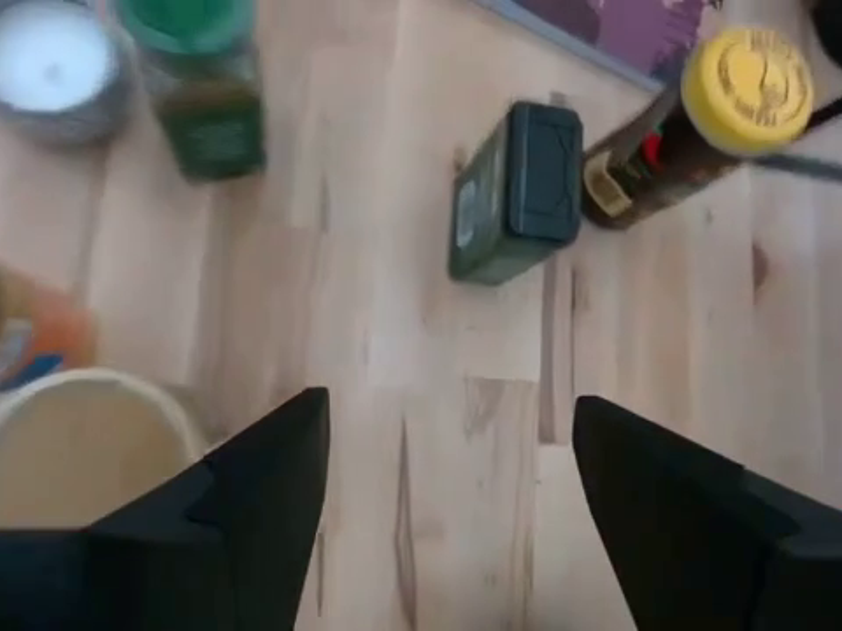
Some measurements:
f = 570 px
If the gripper moved sideways into the tan-topped jar, which side of the gripper, left or right, would lead into the contact, as the camera sees it? Answer: left
Which way should the tan-topped jar slide to get farther from the centre of the photo, right or left? Answer: left
